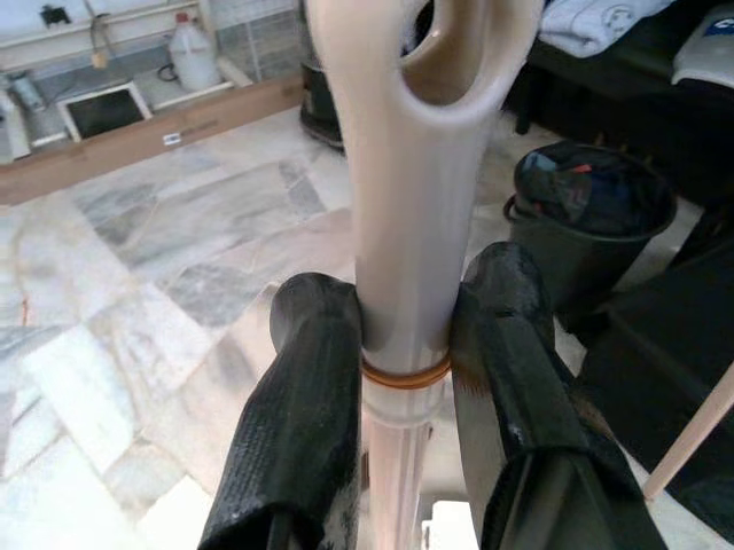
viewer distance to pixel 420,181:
7.1 centimeters
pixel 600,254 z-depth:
84.5 centimeters
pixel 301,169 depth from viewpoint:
138.6 centimeters
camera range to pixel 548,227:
86.1 centimeters
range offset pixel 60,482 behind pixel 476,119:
75.3 centimeters
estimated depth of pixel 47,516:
78.7 centimeters
